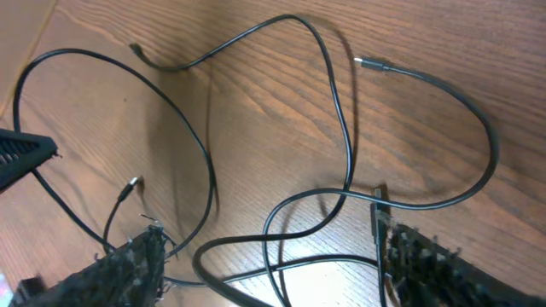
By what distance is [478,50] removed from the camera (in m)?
0.228

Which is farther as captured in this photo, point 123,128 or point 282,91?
point 123,128

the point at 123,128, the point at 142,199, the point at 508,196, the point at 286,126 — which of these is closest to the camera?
the point at 508,196

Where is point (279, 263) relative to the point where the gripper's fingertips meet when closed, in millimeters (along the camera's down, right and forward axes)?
(73, 9, 173)

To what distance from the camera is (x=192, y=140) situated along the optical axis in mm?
343

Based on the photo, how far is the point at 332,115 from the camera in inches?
10.69

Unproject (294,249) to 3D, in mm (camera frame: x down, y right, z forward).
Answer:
(93, 23, 264)

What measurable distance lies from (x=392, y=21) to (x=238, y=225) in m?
0.255

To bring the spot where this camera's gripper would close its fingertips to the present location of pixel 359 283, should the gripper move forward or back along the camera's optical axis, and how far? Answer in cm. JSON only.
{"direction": "forward", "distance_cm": 14.0}

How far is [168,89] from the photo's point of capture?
0.379m

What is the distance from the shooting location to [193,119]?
34.9cm

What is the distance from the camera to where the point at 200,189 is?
1.064 feet

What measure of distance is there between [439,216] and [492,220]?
0.111 feet

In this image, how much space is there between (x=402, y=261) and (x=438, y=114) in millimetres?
197

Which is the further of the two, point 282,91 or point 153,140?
point 153,140

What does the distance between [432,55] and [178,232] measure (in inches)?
12.63

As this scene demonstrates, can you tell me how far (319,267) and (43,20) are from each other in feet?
2.375

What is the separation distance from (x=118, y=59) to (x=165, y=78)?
12.2cm

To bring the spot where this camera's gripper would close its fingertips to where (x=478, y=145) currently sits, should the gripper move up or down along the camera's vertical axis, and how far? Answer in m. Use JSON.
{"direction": "up", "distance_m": 0.040}

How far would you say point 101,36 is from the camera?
0.474 meters

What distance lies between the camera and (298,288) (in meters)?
0.256

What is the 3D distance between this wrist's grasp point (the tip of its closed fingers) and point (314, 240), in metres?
0.174

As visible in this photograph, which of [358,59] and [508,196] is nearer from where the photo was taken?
[508,196]

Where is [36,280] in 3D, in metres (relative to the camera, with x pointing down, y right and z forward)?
(0.199, -0.364, 0.426)

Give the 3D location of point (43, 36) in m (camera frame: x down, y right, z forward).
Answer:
(-0.241, -0.472, 0.569)

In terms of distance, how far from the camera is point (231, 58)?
34.0cm

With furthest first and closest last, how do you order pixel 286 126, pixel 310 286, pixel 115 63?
pixel 115 63, pixel 286 126, pixel 310 286
